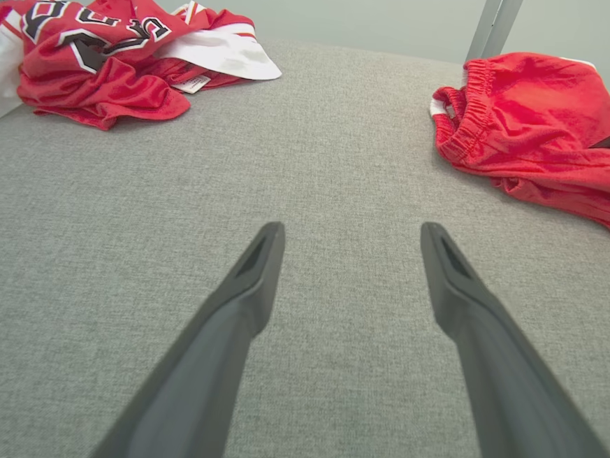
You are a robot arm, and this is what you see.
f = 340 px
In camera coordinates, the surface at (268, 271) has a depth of 89 mm.
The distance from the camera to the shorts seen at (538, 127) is 210 mm.
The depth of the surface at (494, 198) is 230 mm.
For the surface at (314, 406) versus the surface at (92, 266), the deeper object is the surface at (92, 266).
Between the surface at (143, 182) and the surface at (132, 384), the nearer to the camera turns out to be the surface at (132, 384).
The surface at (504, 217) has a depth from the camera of 219 mm.
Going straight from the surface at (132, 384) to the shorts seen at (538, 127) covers 274 mm.
